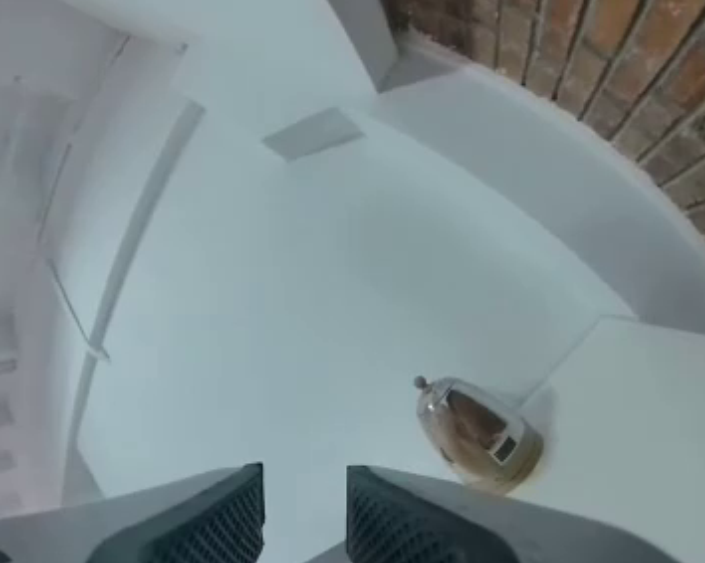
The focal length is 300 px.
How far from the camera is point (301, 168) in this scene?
2.491 ft

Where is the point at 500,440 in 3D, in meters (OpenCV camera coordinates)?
(0.224, 0.225, 0.389)

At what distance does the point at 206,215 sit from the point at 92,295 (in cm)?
74.7

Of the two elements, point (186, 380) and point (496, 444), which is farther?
point (186, 380)

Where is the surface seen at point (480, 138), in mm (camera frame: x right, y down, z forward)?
(221, -245, 488)

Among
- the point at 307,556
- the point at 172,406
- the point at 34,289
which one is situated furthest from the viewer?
the point at 34,289

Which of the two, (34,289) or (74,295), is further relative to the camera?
(34,289)

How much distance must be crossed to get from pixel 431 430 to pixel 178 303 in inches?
34.02

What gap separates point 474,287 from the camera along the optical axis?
615 millimetres

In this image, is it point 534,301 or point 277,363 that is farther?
point 277,363

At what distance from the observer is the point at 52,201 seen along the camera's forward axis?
1.220 metres

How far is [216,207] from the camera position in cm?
85.3

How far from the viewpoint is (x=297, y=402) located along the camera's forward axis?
2.413 ft

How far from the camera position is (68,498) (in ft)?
4.207

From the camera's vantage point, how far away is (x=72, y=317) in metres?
1.096

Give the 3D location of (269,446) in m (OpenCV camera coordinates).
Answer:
(-0.230, 0.476, 0.759)

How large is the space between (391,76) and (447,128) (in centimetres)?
15.7

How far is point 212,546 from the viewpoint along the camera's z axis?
61 mm

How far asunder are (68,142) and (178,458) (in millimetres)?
1721

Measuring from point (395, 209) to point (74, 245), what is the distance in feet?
4.929

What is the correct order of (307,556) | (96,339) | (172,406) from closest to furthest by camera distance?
(307,556), (172,406), (96,339)

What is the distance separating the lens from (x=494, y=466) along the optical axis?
36.7 centimetres

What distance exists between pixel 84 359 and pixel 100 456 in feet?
2.009
